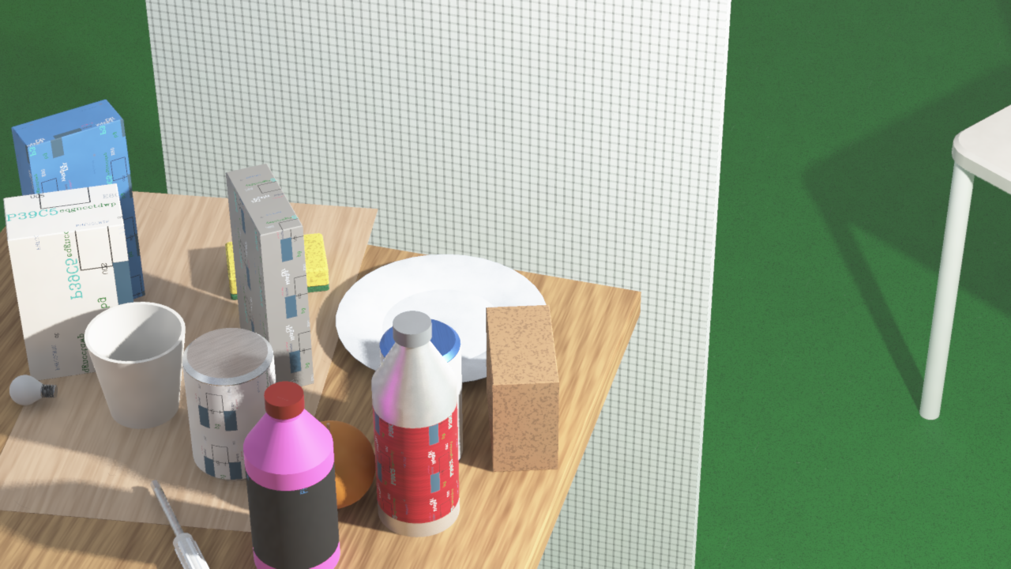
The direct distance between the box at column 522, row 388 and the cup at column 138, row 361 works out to 0.32 metres.
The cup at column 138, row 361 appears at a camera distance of 1.86 metres.
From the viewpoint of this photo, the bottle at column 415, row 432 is 1.74 metres away.
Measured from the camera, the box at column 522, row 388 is 1.81 metres away.
